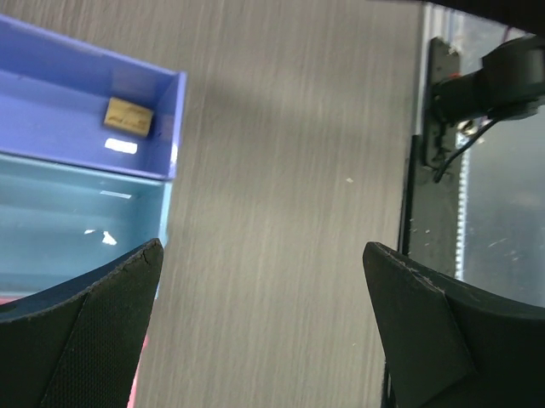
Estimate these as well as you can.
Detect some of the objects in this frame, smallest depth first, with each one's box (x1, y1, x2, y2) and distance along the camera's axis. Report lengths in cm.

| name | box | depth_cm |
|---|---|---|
| blue plastic bin | [0, 155, 171, 298] | 24.3 |
| blue plastic bin | [0, 14, 186, 179] | 24.6 |
| wooden block | [104, 97, 153, 137] | 25.7 |

